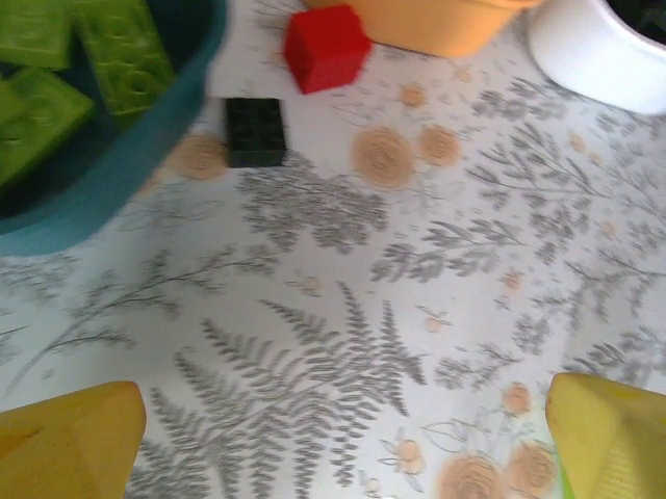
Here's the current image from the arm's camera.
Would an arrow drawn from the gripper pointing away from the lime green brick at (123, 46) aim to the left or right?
Right.
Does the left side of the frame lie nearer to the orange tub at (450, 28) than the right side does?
No.
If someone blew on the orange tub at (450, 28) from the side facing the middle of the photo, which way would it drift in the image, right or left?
Right.
